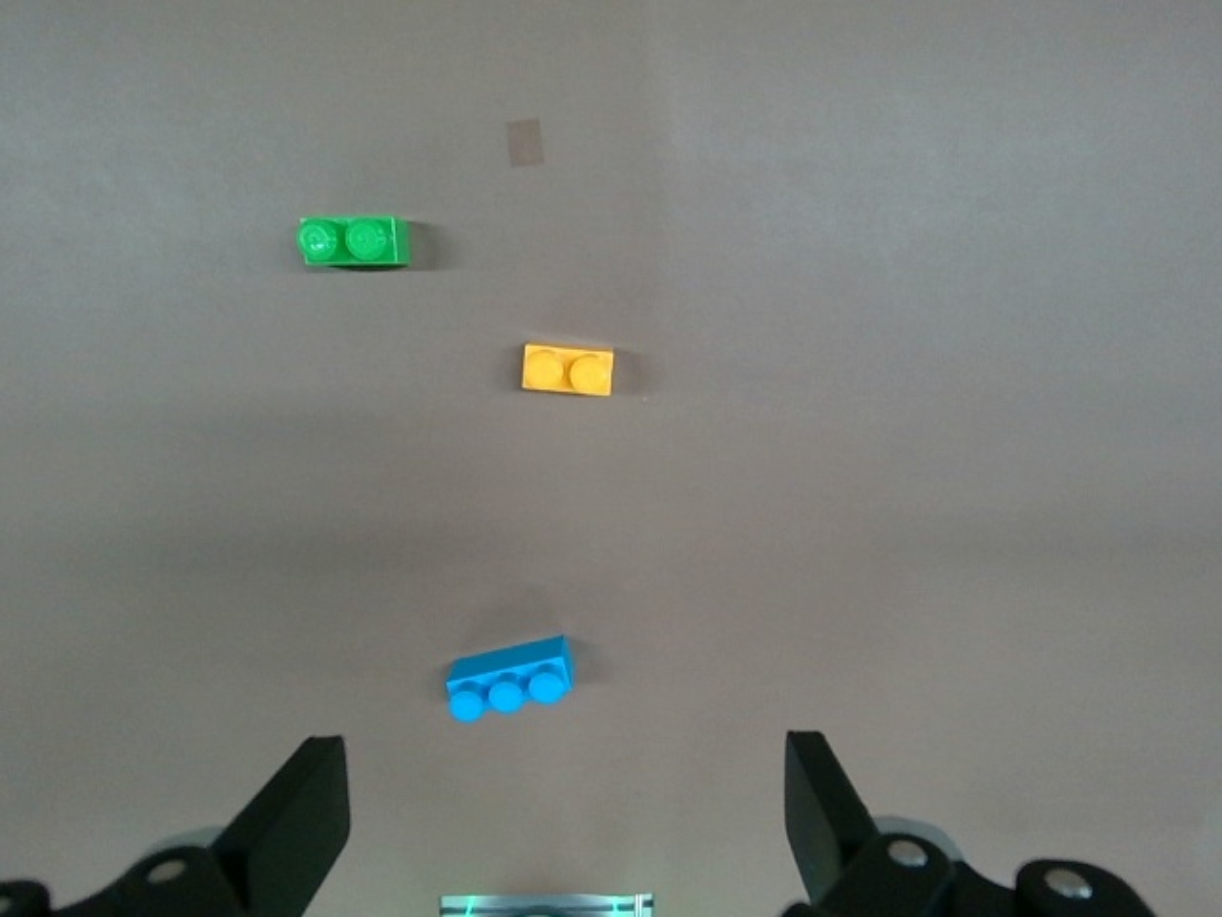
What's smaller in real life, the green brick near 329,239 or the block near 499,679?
green brick

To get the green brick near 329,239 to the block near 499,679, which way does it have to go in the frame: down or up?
down

